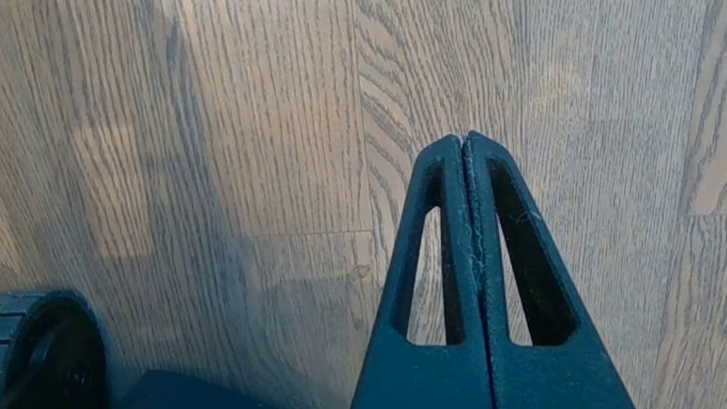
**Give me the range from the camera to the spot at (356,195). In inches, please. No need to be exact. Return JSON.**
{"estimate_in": 19}

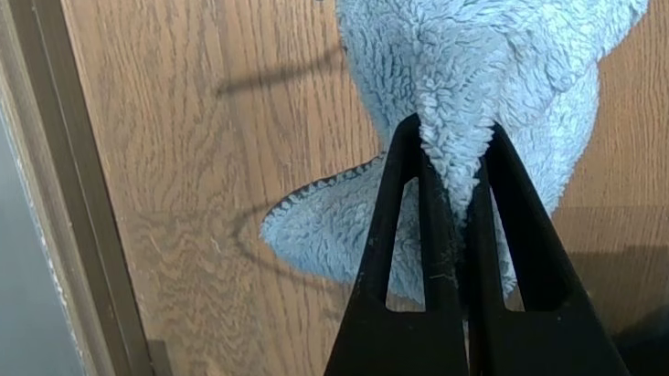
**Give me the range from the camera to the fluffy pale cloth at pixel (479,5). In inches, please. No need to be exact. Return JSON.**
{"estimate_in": 5}

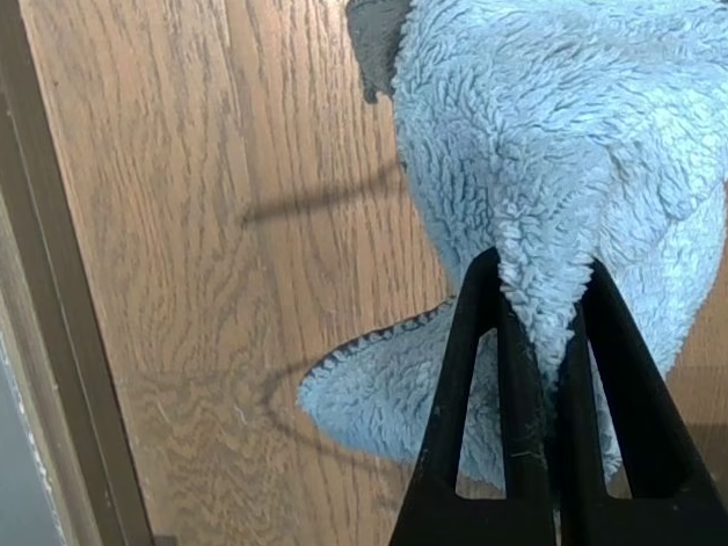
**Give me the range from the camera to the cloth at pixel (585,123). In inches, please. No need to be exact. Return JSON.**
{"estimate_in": 5}

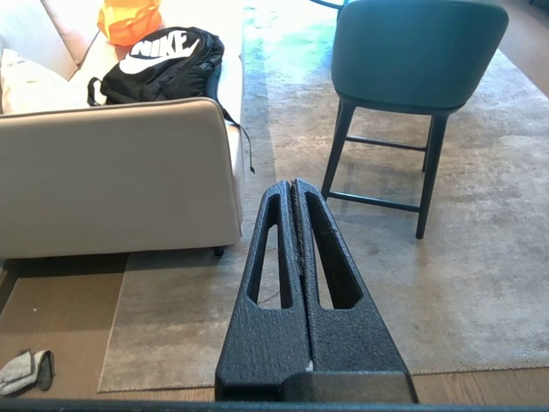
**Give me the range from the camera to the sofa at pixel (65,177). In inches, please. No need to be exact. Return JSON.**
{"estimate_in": 36}

